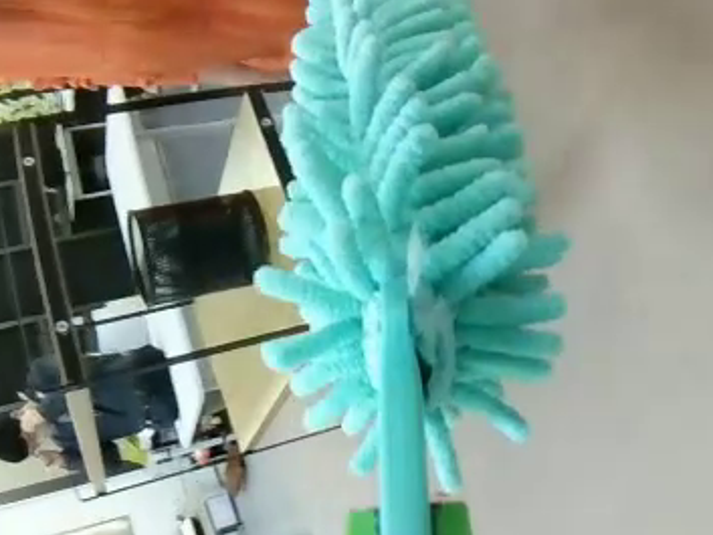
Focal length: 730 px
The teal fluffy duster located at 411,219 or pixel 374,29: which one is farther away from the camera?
That's pixel 374,29.

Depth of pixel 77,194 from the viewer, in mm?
About 6586 millimetres.

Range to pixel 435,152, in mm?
It's roughly 181 millimetres from the lens.

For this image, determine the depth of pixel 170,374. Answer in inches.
I'd say 86.7 inches.

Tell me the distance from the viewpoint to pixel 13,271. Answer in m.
It's about 6.216 metres away.

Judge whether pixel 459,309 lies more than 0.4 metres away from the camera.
Nope.

